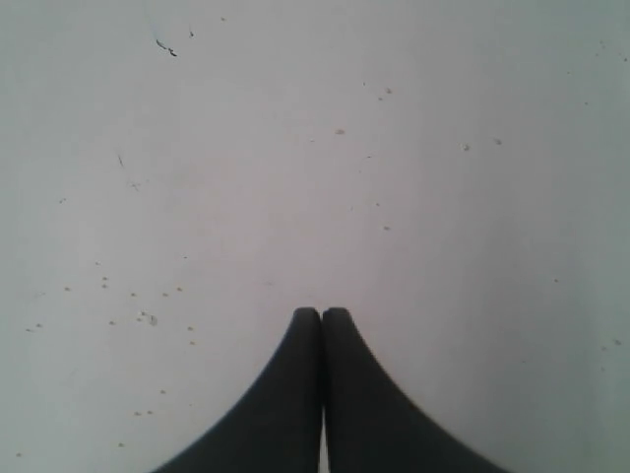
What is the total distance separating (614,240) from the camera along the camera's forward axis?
11.28 inches

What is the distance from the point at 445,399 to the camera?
25.7cm

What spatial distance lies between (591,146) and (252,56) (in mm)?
210

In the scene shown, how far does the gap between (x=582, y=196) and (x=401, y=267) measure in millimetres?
119

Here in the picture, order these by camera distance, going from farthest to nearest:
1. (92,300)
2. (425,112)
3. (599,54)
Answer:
1. (599,54)
2. (425,112)
3. (92,300)

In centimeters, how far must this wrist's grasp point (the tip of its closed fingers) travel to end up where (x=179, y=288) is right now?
14.7

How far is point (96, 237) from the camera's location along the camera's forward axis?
0.248 m

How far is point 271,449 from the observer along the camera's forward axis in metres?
0.063

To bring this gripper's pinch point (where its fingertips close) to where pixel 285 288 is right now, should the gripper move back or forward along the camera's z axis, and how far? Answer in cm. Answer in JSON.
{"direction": "forward", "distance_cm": 13.7}

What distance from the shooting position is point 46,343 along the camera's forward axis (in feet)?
0.772

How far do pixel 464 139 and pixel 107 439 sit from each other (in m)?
0.245

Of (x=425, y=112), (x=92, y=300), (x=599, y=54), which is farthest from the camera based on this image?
(x=599, y=54)

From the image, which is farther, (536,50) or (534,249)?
(536,50)

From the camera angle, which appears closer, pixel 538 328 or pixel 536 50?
pixel 538 328

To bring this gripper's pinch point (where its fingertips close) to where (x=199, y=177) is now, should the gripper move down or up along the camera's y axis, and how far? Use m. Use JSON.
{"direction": "up", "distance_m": 0.052}

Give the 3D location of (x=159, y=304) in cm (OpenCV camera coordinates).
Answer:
(-7.8, 4.6, 24.6)

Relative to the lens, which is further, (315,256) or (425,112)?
(425,112)

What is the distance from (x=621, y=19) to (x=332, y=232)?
0.781 ft

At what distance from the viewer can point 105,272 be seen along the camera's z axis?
24.6 cm

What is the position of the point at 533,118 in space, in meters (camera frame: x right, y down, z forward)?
(0.133, -0.058, 0.295)

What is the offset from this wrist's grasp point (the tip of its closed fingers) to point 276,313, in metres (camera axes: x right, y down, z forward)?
(-0.021, 0.020, 0.134)

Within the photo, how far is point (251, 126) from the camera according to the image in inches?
10.70

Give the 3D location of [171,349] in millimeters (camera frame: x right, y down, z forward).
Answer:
(-70, 67, 242)

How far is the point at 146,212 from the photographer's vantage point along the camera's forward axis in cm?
25.4

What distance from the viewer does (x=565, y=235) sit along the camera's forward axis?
11.19 inches

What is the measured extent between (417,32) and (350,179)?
0.103 m

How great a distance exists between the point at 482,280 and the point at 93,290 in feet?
0.678
